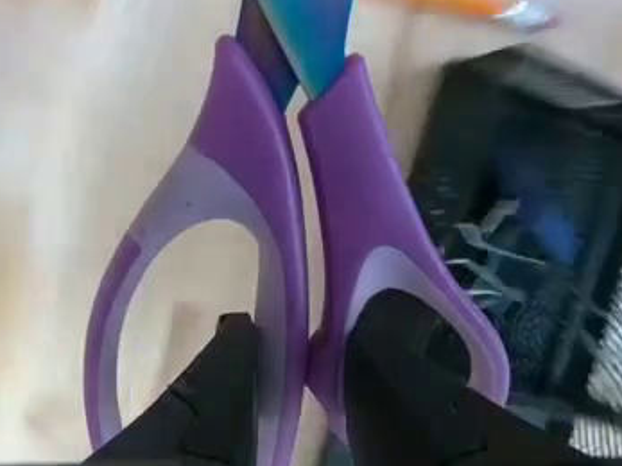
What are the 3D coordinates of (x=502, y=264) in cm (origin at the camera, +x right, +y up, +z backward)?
(7.2, -1.2, -22.8)

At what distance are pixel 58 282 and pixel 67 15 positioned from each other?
0.268ft

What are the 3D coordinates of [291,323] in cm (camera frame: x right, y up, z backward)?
(-0.4, -1.6, -10.0)

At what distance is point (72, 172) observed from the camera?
17.5 centimetres

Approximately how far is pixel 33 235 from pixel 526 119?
179 millimetres

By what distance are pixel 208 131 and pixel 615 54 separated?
0.714 feet

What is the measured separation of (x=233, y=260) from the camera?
19.8cm

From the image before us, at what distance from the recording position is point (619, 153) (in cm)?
24.3

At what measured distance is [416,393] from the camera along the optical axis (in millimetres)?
75

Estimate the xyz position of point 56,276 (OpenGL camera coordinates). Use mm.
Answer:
(-80, -14, -176)

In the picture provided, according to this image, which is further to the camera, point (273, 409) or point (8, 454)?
point (8, 454)

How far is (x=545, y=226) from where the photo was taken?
0.766ft

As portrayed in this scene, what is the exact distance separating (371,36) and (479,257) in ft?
0.29

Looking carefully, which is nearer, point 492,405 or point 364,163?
point 492,405

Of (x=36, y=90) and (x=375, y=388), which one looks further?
(x=36, y=90)

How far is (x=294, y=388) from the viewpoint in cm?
10.1

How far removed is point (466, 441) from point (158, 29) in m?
0.16

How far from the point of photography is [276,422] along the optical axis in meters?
0.10

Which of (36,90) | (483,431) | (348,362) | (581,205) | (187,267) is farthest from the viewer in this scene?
(581,205)

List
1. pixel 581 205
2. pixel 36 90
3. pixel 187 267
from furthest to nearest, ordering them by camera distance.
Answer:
1. pixel 581 205
2. pixel 187 267
3. pixel 36 90

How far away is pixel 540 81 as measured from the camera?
0.21m

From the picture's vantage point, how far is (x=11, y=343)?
17.3cm

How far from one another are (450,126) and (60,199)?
0.14 m
